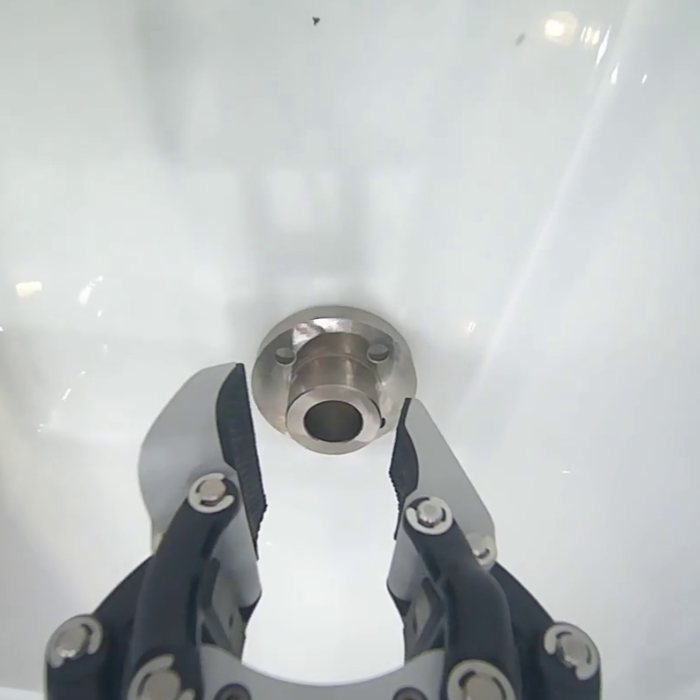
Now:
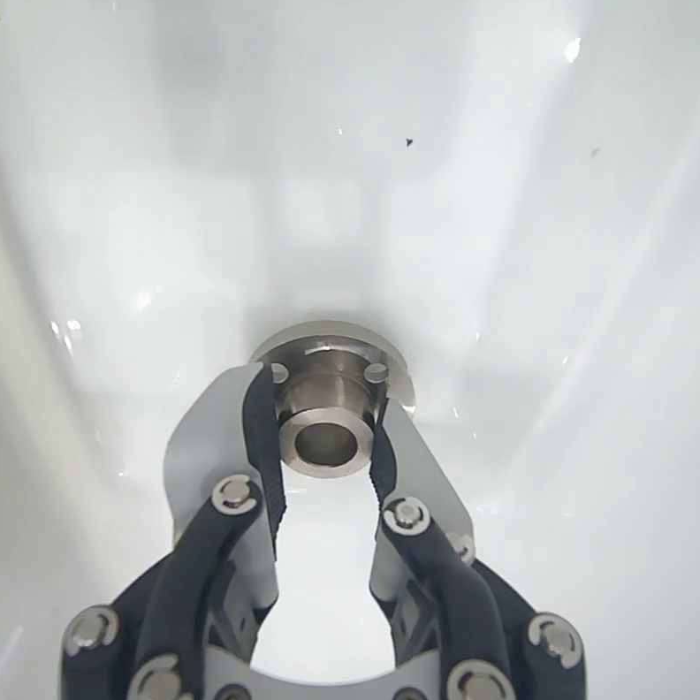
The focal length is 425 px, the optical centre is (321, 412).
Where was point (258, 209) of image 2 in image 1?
[155, 107]
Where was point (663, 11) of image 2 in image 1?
out of view
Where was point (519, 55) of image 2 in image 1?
out of view
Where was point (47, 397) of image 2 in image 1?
out of view
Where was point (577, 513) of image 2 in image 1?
[525, 465]
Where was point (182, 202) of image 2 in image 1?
[73, 101]
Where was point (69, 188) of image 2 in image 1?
out of view
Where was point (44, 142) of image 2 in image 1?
out of view
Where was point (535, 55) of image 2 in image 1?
out of view
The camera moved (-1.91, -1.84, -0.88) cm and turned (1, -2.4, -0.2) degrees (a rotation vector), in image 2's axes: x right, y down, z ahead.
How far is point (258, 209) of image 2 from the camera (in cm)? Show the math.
Match in image 1: (155, 107)
Lens distortion: too large to triangulate
Estimated depth ≈ 11.0 cm
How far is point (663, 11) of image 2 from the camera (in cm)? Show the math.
Match in image 1: out of view, so can't triangulate
Estimated depth ≈ 7.9 cm
